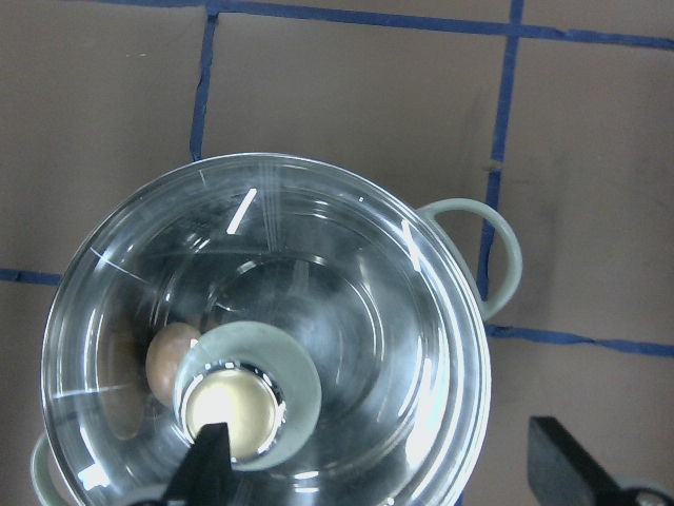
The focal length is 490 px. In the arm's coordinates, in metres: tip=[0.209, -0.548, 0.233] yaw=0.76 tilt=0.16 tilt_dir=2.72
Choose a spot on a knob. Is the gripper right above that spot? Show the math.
Knob: pixel (244, 395)
Spot straight below the gripper: (374, 349)
Gap right in the image ~ -0.053 m
Gap up in the image ~ 0.004 m
Image right, in the arm's axes = (cos(yaw), sin(yaw)) = (cos(0.76), sin(0.76)) = (0.725, 0.689)
Image up, in the arm's axes = (-sin(yaw), cos(yaw)) = (-0.689, 0.725)
Move = gap right * image right + gap up * image up = -0.053 * (0.725, 0.689) + 0.004 * (-0.689, 0.725) = (-0.041, -0.034) m
Target = tip + move = (0.209, -0.548) + (-0.041, -0.034) = (0.168, -0.582) m
Length of the move = sqrt((-0.041)**2 + (-0.034)**2) = 0.053 m
Lined up (within 0.02 m)? 0.053 >= 0.02, so no
